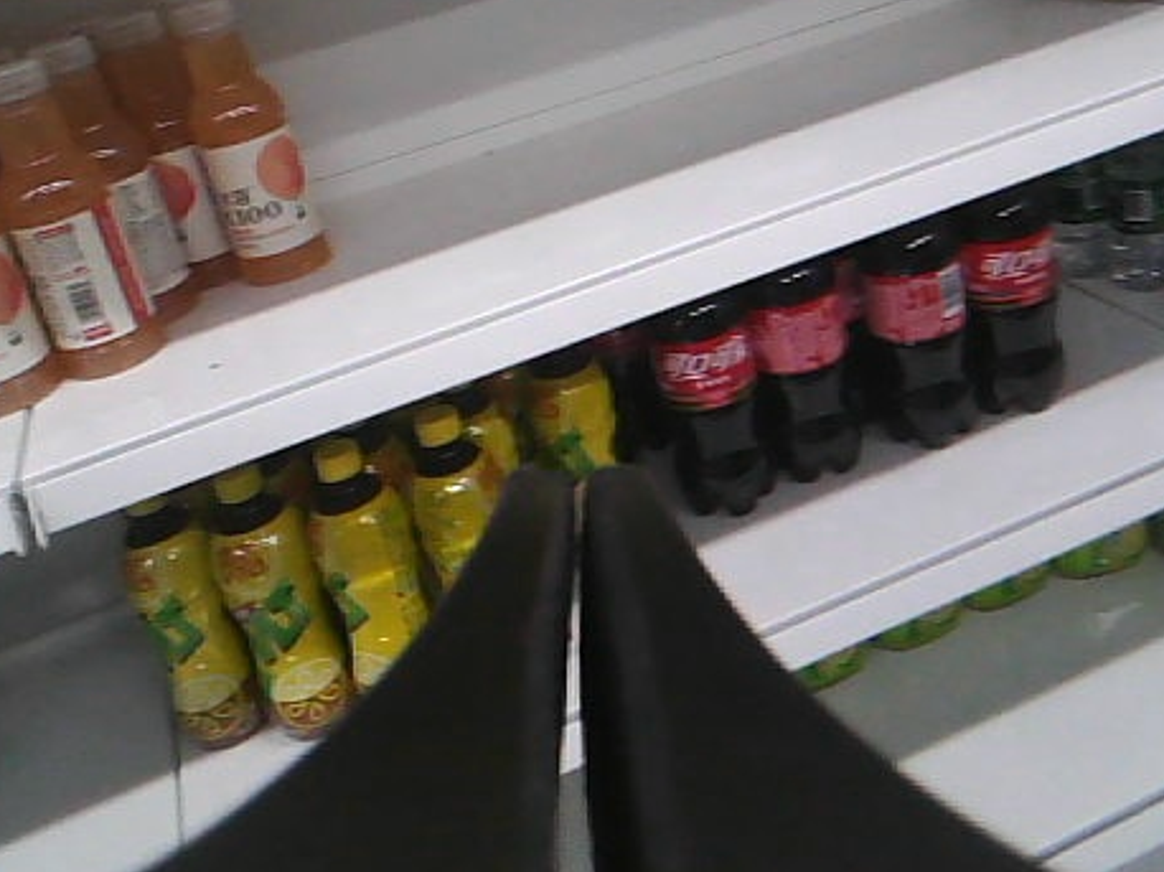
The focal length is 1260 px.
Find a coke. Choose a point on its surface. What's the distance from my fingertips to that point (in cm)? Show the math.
Where the fingertips would meet: pixel (572, 564), depth ≈ 12.0 cm
Coke: pixel (702, 339), depth ≈ 94.5 cm
Forward = object depth - fingertip depth = 94.5 - 12.0 = 82.5 cm
Right of the fingertips ≈ 9.8 cm
Down from the fingertips ≈ 3.7 cm
Total distance = sqrt(forward^2 + right^2 + down^2) = sqrt(82.5^2 + 9.8^2 + 3.7^2) = 83.2 cm
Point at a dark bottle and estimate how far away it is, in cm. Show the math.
Pixel: (911, 263)
Edge pixels: (875, 338), (961, 329)
Size in the image = sqrt((961 - 875)^2 + (338 - 329)^2) = 86 px
Actual size ≈ 6.6 cm
Depth = focal length * actual size / size in the image = 1260 * 6.6 / 86 = 96.7 cm
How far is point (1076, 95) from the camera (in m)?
0.857
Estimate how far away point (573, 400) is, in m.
0.923
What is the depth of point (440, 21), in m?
1.022
